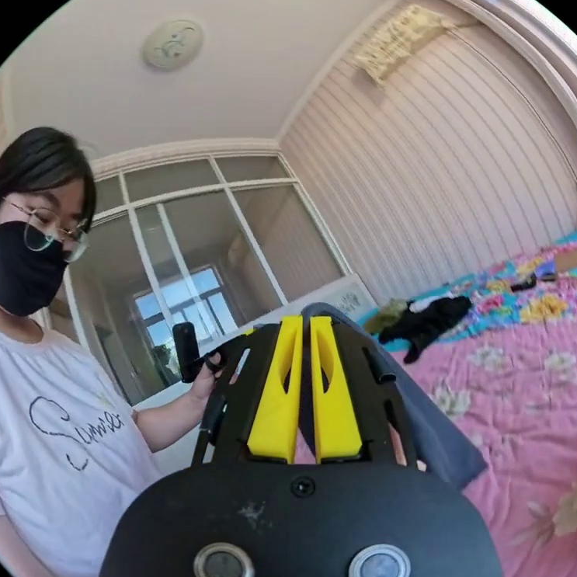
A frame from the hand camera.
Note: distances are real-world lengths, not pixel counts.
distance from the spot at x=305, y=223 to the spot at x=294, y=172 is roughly 660 millimeters
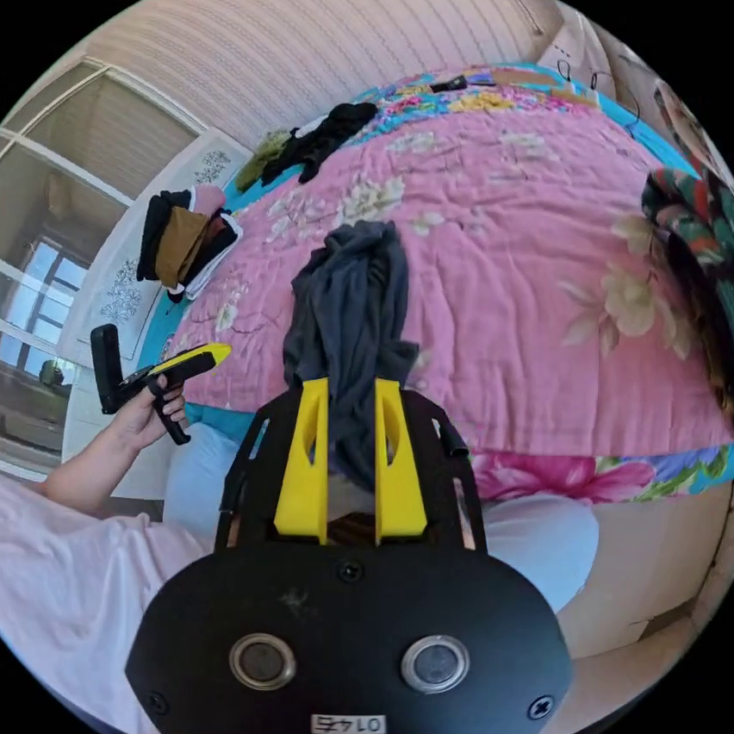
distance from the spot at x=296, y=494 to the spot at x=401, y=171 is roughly 554 millimeters
